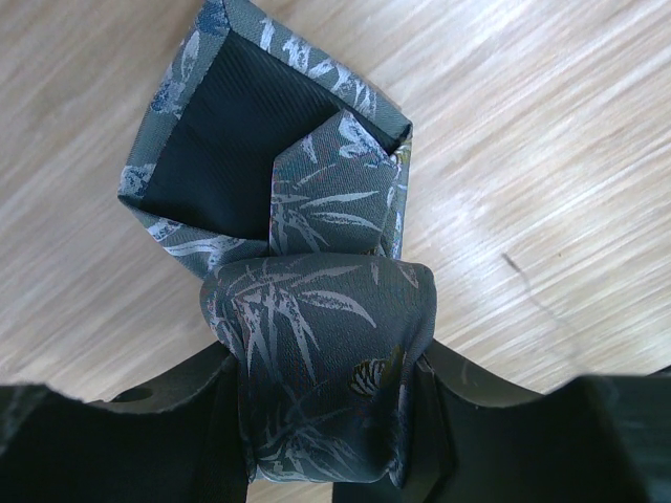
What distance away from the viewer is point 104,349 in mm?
149

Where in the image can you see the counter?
[545,210]

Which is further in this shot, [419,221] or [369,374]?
[419,221]

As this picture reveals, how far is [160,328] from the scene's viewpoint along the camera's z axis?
0.15 m

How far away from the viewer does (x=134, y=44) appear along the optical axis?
89 millimetres

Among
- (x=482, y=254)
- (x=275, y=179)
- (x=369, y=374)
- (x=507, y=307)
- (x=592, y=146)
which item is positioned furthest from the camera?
(x=507, y=307)

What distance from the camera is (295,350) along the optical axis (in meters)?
0.09

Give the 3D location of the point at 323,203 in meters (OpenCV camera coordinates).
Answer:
(-0.003, -0.012, 0.102)

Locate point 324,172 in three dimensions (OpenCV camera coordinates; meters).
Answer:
(-0.003, -0.020, 0.100)

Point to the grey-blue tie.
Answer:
(315, 346)

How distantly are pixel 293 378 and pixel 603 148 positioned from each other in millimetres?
121

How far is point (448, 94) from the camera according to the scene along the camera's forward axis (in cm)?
11.0

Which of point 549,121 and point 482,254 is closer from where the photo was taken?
point 549,121

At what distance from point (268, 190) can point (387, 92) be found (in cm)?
4.0

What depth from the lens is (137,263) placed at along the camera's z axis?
0.416 ft

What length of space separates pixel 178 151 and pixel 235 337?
4.6cm

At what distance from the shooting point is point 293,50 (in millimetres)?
89

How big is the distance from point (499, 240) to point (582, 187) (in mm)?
32

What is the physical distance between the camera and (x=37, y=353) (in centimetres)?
14.4
